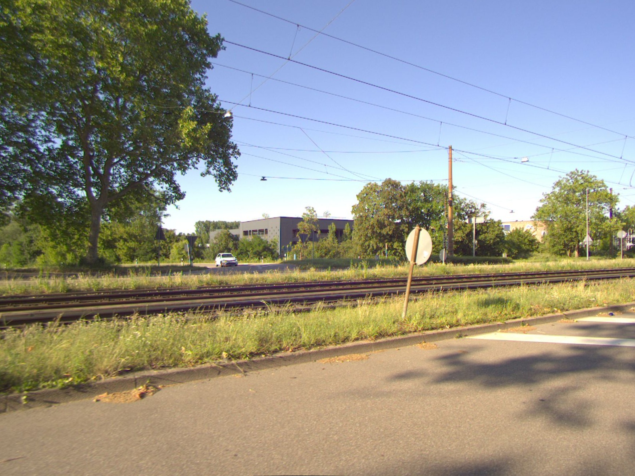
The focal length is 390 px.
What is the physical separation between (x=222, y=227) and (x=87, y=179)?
53.0m

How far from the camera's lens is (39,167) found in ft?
82.1

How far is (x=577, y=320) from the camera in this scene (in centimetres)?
778

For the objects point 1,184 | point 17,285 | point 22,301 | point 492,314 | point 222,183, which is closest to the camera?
point 492,314

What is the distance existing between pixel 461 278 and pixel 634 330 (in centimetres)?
885

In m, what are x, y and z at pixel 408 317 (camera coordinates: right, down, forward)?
(1.44, 1.22, 6.28)

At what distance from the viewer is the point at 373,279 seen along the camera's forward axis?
15.3m

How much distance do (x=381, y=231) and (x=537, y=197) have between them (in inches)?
1238

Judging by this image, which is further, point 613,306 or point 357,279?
point 357,279

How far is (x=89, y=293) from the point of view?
10.4m

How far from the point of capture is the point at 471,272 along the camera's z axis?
1872 centimetres

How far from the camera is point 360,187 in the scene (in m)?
61.1

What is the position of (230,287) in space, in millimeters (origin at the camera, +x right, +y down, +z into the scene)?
(-2708, 1472, 12018)

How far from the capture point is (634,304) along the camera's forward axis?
9959mm

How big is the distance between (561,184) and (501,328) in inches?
2650

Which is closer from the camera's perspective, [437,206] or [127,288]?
[127,288]

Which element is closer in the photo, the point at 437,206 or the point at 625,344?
the point at 625,344

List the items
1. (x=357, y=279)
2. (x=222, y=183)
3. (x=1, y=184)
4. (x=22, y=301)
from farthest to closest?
(x=222, y=183) → (x=1, y=184) → (x=357, y=279) → (x=22, y=301)

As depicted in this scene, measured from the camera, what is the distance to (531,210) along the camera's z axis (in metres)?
69.2

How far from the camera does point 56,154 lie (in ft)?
77.2

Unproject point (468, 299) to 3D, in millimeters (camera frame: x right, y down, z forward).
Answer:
(3042, 1201, 8033)

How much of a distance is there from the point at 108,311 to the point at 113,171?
21.5 m

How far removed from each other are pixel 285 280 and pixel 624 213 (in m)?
77.3
